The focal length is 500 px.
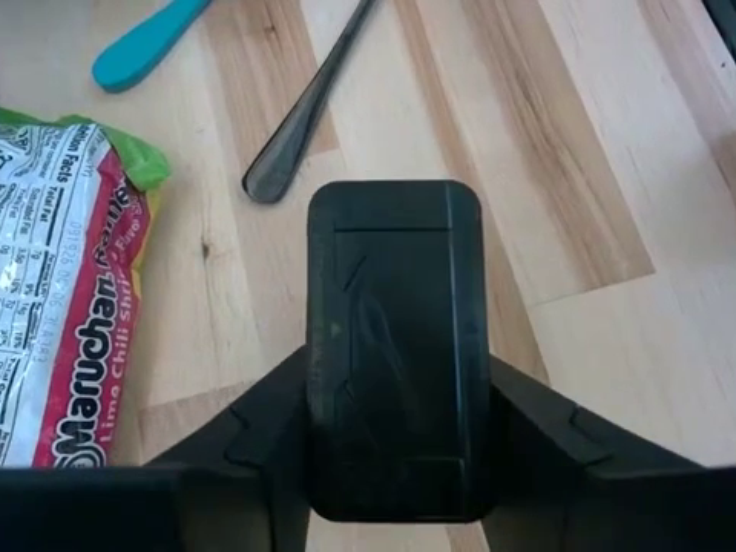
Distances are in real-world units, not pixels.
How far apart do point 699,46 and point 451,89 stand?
0.292ft

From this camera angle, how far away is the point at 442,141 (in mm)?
180

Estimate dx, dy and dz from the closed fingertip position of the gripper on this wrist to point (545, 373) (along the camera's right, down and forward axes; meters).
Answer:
(0.051, 0.011, 0.049)

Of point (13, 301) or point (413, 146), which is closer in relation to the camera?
point (13, 301)

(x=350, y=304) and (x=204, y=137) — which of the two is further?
(x=204, y=137)

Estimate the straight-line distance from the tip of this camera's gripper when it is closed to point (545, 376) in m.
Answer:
0.07

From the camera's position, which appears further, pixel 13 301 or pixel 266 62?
pixel 266 62

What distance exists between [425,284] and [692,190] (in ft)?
0.45

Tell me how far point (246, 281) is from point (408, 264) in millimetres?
104

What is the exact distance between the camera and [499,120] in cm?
18.1

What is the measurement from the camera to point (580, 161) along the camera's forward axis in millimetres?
175

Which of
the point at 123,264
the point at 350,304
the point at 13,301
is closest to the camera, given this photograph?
the point at 350,304

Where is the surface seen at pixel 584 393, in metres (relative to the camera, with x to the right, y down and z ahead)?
(0.067, 0.036, 0.156)

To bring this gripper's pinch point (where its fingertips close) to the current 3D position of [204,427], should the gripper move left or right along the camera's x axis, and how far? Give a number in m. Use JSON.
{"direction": "left", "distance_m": 0.028}

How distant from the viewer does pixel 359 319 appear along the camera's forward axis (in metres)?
0.08

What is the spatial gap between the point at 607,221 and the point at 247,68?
0.475 feet

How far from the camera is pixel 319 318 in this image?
8.0 cm

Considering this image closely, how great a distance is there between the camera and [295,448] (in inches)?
2.83

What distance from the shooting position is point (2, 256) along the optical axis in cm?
13.9

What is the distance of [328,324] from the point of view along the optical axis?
0.08m

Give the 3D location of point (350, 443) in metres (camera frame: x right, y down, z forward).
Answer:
(-0.003, 0.026, 0.075)

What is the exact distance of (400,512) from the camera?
7.4cm

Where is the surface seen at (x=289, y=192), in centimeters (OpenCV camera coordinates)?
(-2.9, -3.0, 18.0)

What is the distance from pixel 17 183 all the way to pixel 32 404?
6.7 cm

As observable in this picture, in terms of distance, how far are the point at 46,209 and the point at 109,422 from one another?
0.07m

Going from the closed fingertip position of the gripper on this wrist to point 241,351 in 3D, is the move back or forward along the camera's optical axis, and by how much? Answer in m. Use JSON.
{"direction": "forward", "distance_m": 0.057}

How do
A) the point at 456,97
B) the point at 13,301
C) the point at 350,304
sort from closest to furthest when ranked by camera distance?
the point at 350,304 → the point at 13,301 → the point at 456,97
